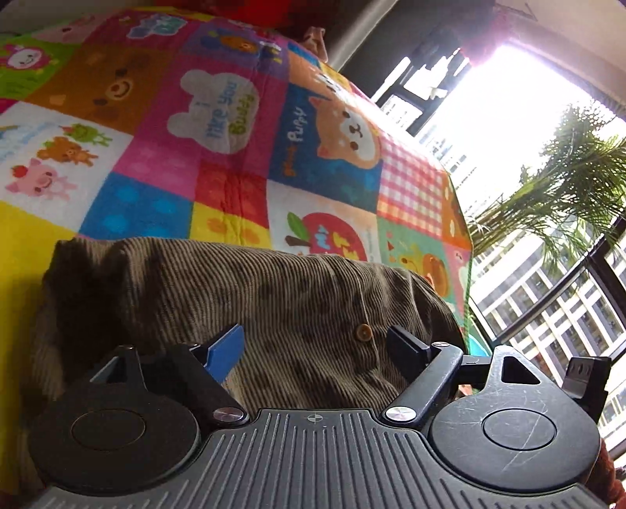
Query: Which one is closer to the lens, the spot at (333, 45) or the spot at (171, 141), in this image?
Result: The spot at (171, 141)
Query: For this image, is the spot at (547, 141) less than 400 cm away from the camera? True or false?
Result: True
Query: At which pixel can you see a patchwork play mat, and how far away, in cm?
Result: (219, 129), 39 cm
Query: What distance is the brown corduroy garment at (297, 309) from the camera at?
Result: 20 cm
